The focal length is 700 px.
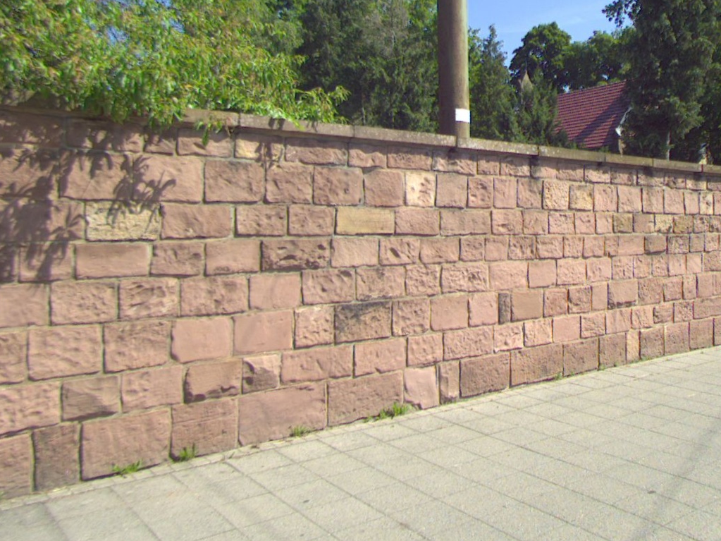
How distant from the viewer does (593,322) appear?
20.2 feet

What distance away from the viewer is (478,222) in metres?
5.38

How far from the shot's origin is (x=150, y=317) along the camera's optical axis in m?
4.11

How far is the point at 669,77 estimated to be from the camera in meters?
16.5

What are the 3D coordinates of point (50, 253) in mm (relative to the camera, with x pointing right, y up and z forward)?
(-1546, 93, 3806)

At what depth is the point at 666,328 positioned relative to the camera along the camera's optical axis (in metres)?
6.82

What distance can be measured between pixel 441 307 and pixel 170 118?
2424 millimetres

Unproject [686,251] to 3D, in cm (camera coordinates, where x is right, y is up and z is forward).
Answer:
(343, 18, 700)

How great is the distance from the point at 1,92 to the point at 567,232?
4.28 metres

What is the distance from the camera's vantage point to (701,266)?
23.5 ft

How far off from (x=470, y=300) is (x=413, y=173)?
1.07 m

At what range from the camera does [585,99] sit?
4988 cm

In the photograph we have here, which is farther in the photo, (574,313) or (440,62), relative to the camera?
(440,62)

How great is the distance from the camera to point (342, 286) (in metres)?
4.74

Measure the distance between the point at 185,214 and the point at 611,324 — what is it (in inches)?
158

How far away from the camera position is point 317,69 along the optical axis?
2910cm

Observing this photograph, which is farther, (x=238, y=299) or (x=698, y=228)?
(x=698, y=228)

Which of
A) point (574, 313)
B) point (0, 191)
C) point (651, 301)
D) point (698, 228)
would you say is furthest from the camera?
point (698, 228)

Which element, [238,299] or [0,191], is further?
[238,299]

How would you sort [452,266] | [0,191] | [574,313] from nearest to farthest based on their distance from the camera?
[0,191] < [452,266] < [574,313]

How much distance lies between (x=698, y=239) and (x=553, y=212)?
7.70 ft

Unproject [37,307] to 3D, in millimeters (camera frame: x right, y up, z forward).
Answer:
(-1597, -166, 3805)

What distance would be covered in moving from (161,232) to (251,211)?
0.55 meters
